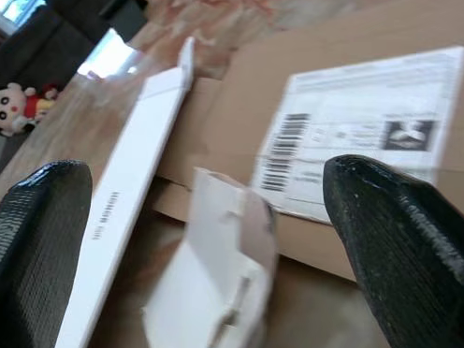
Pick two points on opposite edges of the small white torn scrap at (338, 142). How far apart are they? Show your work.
True span: about 10.1 cm
Edge pixels: (256, 157), (449, 123)
Span in the image = sqrt((449 - 256)^2 + (157 - 123)^2) = 196 px
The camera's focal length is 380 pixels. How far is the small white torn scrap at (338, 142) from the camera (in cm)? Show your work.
Distance = focal length * true span / span in the image = 380 * 10.1 / 196 = 19.6 cm
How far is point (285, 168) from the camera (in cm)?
21.2
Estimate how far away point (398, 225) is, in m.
0.068
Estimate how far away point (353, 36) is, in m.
0.230
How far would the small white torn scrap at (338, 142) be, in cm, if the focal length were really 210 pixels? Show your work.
Distance = focal length * true span / span in the image = 210 * 10.1 / 196 = 10.8 cm
